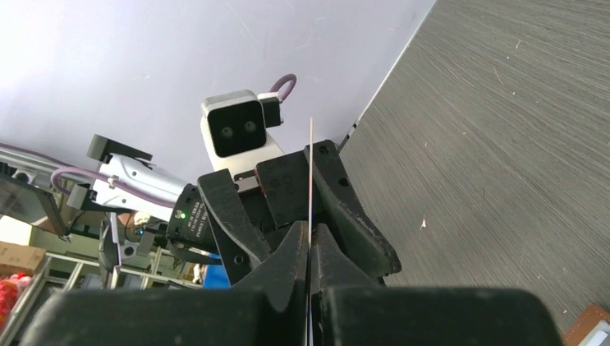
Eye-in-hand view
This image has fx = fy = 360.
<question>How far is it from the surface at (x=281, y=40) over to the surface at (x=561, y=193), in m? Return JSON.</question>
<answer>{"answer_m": 0.553}</answer>
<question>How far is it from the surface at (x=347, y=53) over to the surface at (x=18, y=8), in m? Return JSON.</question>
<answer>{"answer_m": 0.585}</answer>
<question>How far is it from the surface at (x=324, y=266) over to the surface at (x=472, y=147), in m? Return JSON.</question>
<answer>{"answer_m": 0.399}</answer>
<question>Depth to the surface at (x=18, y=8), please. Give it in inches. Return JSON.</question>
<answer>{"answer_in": 24.6}</answer>
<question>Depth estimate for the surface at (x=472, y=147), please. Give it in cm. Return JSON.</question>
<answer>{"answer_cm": 43.1}</answer>
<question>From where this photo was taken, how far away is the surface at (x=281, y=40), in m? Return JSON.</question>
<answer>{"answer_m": 0.702}</answer>
